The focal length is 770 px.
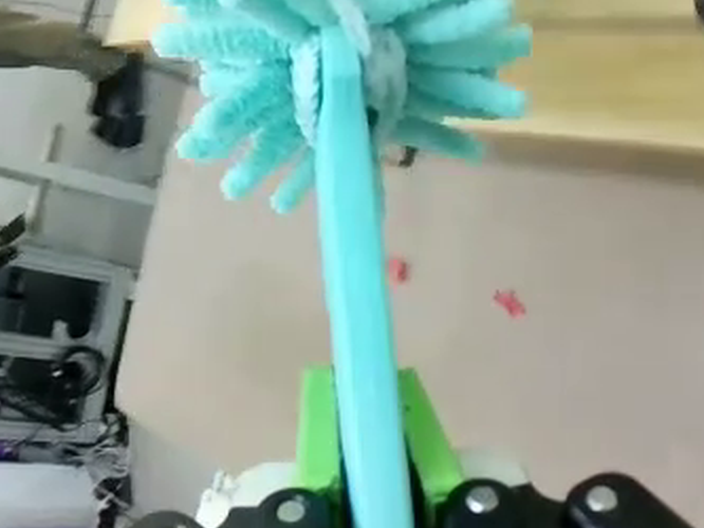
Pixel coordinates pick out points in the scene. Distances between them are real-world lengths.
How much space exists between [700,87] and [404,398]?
34.2cm

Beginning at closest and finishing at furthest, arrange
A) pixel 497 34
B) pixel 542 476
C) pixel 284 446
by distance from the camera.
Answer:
pixel 497 34 < pixel 542 476 < pixel 284 446

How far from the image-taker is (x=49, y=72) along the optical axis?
3.295 m

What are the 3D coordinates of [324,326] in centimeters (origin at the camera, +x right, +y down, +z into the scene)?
(-2.8, 6.4, 77.4)

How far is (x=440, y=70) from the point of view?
150 millimetres

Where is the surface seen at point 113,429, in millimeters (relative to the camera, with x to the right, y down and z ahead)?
(-774, 550, 2369)

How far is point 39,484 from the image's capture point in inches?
87.50

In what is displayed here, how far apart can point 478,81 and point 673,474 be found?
47.6 cm

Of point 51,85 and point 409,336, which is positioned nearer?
point 409,336

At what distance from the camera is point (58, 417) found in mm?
2260

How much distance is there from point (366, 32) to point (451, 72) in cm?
2.3

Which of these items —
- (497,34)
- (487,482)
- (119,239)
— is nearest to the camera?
(487,482)

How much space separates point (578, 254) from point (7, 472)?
2.114 meters

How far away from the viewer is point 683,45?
1.320 ft

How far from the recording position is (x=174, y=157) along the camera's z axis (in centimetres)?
99.5

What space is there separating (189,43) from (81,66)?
264.5 cm

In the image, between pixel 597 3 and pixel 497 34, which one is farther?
pixel 597 3

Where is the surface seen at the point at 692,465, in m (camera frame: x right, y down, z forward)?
(0.253, 0.153, 0.517)

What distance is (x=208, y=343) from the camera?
887mm

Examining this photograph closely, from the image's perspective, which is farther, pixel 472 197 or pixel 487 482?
pixel 472 197

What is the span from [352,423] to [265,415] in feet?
2.341

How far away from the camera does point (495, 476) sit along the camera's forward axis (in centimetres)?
11.5

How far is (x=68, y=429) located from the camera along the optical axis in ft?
7.441
